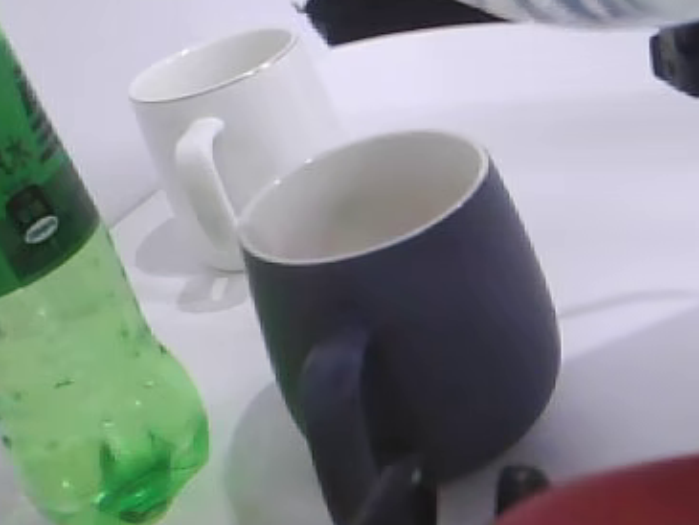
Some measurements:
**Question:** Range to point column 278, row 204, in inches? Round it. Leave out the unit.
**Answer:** 12

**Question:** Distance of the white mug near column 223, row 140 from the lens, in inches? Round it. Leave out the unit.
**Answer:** 16

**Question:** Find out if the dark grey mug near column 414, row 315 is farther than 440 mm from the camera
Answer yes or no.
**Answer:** no

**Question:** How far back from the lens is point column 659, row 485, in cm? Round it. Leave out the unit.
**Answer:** 7

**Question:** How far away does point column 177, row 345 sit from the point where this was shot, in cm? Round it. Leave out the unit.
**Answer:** 41

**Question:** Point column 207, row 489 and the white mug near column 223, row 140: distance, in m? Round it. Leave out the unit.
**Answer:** 0.16

